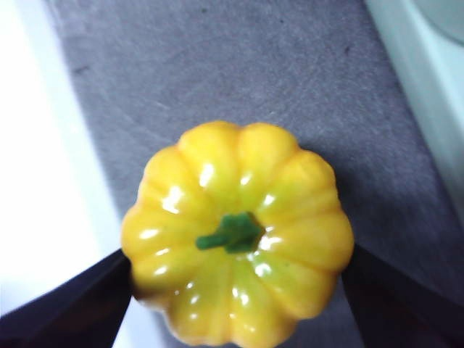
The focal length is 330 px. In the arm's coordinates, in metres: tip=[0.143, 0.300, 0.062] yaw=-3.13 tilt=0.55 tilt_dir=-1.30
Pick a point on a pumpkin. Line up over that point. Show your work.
Pumpkin: pixel (236, 231)
Going straight down, the gripper lands at: (240, 251)
Gap right in the image ≈ 0.003 m
Gap up in the image ≈ 0.008 m
Image right, in the arm's axes = (cos(yaw), sin(yaw)) = (cos(-3.13), sin(-3.13)) = (-1.000, -0.012)
Image up, in the arm's axes = (-sin(yaw), cos(yaw)) = (0.012, -1.000)
Move = gap right × image right + gap up × image up = 0.003 × (-1.000, -0.012) + 0.008 × (0.012, -1.000) = (-0.003, -0.008) m
Target = tip + move = (0.143, 0.300) + (-0.003, -0.008) = (0.140, 0.292) m
Length of the move = √((-0.003)² + (-0.008)²) = 0.009 m
Lined up before moving (within 0.02 m)? 0.009 < 0.02, so yes
